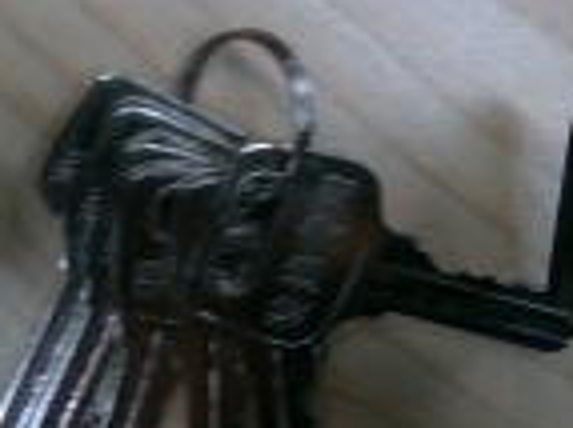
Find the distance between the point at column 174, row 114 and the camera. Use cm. 10.2 centimeters.
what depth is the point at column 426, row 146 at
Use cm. 11.0 centimeters.
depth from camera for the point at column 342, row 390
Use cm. 11.5 centimeters.
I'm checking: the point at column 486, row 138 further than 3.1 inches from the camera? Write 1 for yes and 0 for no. 1
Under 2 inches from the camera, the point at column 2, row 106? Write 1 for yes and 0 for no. 0
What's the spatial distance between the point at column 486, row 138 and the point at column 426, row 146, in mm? 8 millimeters.
